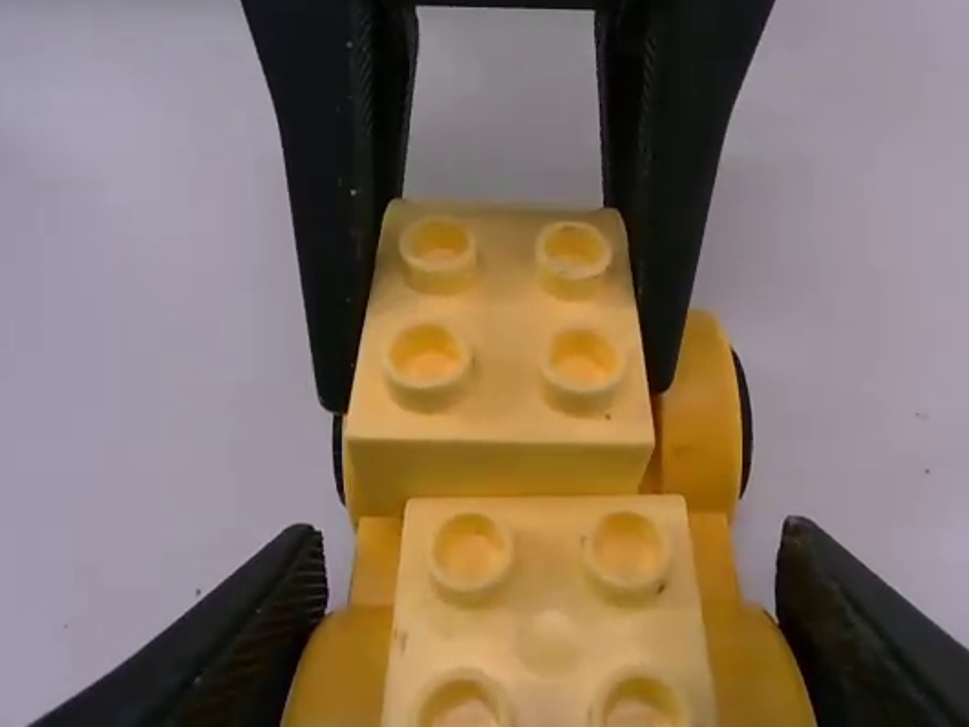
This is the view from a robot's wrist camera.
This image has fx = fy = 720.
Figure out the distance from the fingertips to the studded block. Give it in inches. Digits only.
0.9
